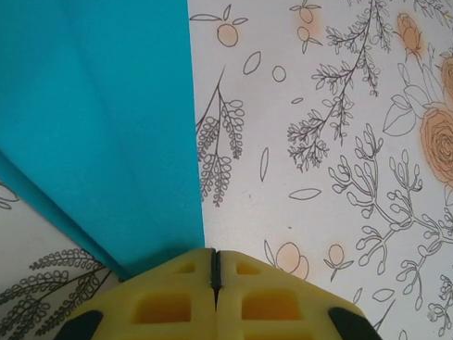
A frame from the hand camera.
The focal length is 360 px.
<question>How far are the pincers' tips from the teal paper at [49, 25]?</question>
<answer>Approximately 7.4 cm.</answer>
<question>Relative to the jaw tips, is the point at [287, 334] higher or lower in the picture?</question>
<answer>Lower.</answer>
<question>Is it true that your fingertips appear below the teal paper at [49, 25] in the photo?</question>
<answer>Yes.</answer>
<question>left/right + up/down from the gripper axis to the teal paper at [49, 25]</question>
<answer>4.0 cm to the left / 5.8 cm up.</answer>
